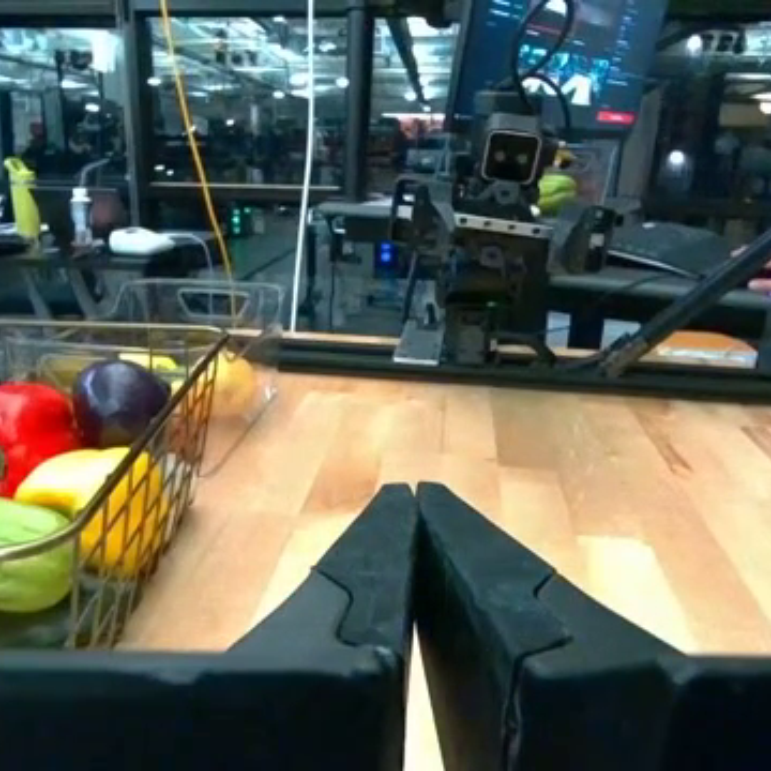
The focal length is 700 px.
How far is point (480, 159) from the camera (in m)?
0.58
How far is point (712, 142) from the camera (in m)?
3.53
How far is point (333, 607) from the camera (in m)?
0.07
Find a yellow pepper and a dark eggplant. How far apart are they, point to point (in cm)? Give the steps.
Yellow pepper: pixel (125, 527), depth: about 35.1 cm
Dark eggplant: pixel (121, 395), depth: about 42.1 cm
Offset in the image plane: about 7.2 cm
Depth offset = 42.1 - 35.1 = 7.0 cm
Distance = sqrt(offset in the image plane^2 + depth offset^2) = sqrt(7.2^2 + 7.0^2) = 10.0 cm
